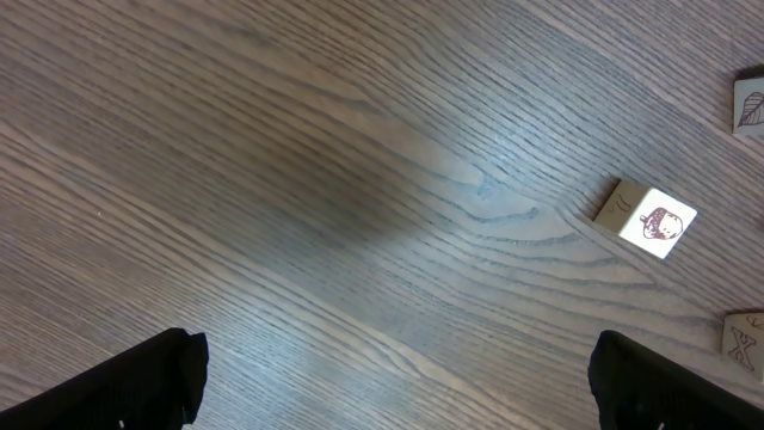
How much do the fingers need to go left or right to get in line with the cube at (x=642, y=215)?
right by 0.139 m
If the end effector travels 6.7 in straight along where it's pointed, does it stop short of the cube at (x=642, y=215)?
no
